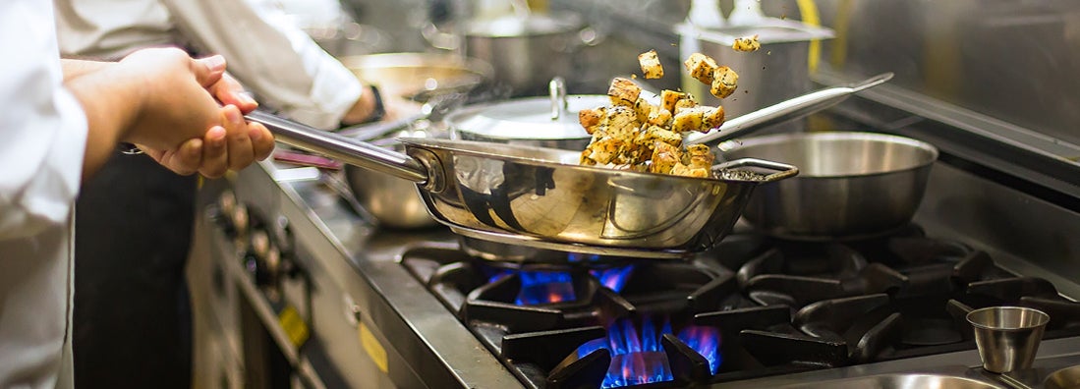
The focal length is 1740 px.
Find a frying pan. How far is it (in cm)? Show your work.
Location: (563, 192)
Edge pixels: (248, 118), (792, 174)
Span in the image = √((792 - 248)² + (174 - 118)²) = 547 px
Actual span ≈ 53.4 cm
Depth = focal length × actual span / span in the image = 1740 × 53.4 / 547 = 169.9 cm
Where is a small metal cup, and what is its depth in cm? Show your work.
Location: (1007, 336)
Edge pixels: (975, 343), (1046, 327)
Span in the image = √((1046 - 975)² + (343 - 327)²) = 73 px
Actual span ≈ 6.5 cm
Depth = focal length × actual span / span in the image = 1740 × 6.5 / 73 = 154.9 cm
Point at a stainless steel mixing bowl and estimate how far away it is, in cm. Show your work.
Location: (837, 184)
Edge pixels: (724, 158), (926, 180)
Span in the image = √((926 - 724)² + (180 - 158)²) = 203 px
Actual span ≈ 22.4 cm
Depth = focal length × actual span / span in the image = 1740 × 22.4 / 203 = 192.0 cm
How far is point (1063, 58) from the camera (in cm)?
192.0
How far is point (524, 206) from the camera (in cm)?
170.4
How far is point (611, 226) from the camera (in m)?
1.688
